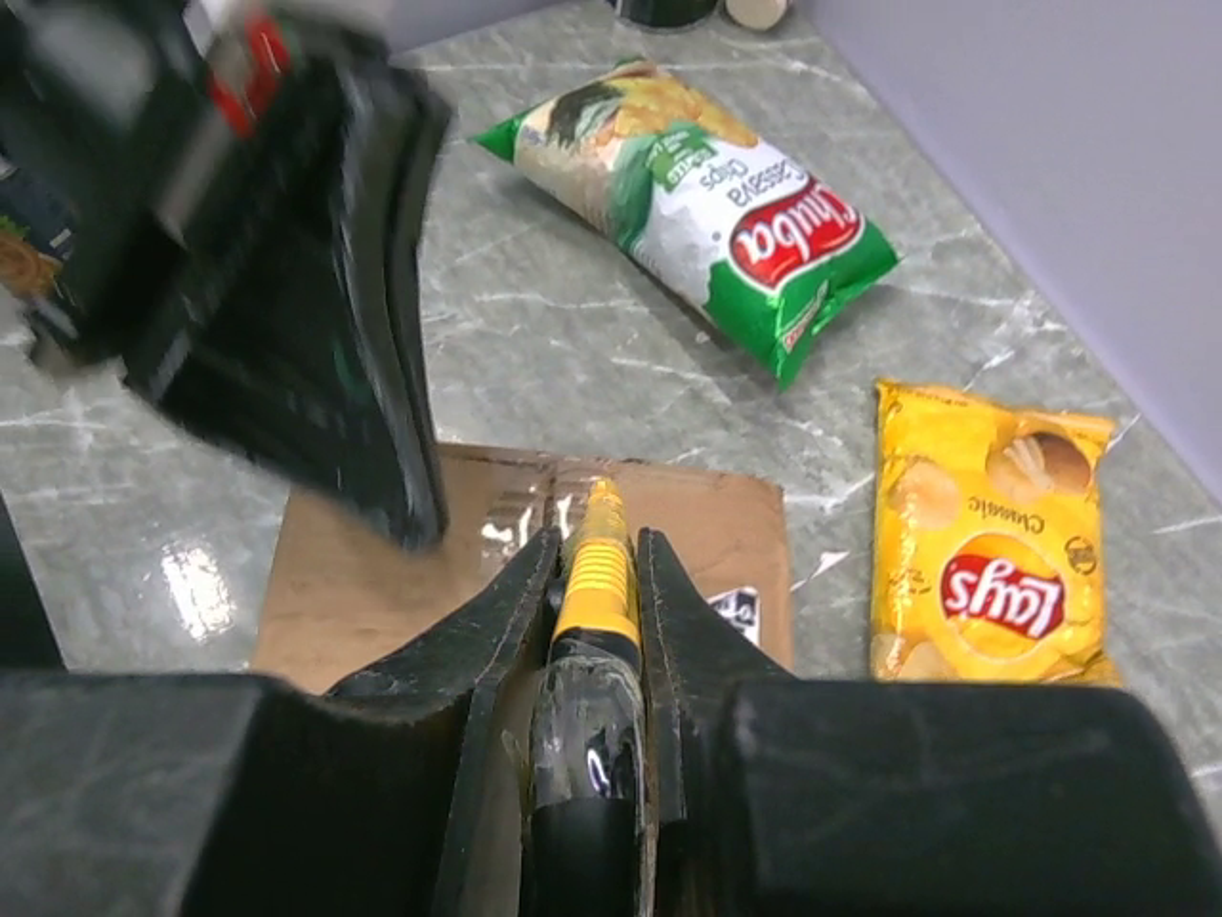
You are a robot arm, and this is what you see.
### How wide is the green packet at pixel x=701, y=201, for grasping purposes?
roughly 116 mm

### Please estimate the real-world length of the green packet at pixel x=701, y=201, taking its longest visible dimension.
roughly 230 mm

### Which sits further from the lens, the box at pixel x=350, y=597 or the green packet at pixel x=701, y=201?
the green packet

